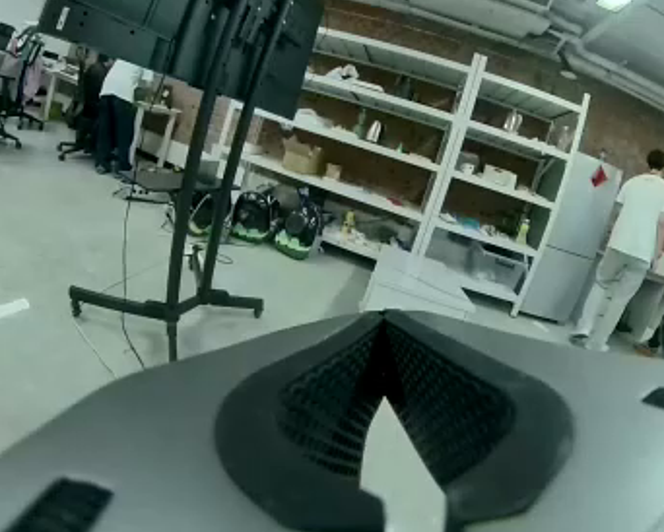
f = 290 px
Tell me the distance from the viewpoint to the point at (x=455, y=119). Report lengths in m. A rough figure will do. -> About 1.94 m
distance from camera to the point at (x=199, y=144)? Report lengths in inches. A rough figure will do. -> About 37 in
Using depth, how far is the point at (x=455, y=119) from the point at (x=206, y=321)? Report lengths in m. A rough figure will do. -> About 2.14 m
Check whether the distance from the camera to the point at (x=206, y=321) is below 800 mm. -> No
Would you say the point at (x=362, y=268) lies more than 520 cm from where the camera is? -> No
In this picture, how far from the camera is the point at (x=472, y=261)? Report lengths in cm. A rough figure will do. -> About 253 cm
